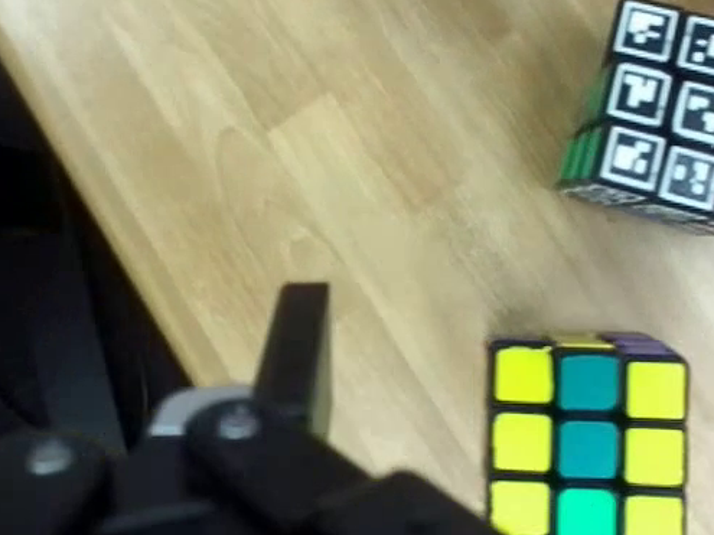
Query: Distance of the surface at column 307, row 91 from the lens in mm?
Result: 357 mm
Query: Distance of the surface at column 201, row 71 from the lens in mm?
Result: 360 mm
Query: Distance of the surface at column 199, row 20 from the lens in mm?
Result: 360 mm
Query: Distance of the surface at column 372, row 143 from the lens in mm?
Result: 355 mm
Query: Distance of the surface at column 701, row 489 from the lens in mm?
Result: 347 mm
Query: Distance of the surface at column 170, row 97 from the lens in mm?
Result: 362 mm
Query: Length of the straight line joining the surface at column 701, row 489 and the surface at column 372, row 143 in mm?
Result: 158 mm
